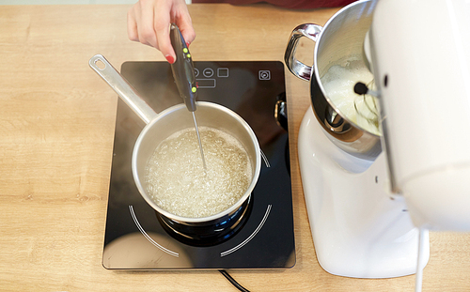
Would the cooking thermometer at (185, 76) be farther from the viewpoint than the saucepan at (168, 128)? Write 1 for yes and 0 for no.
0
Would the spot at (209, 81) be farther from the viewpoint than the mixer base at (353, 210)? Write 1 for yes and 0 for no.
1
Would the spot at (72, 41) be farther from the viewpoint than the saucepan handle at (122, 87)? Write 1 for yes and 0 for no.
1
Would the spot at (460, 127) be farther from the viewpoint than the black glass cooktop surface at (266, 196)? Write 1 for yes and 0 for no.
0
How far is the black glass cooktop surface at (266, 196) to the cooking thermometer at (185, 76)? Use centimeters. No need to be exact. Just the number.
23
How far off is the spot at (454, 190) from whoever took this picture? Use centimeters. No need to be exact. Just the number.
37
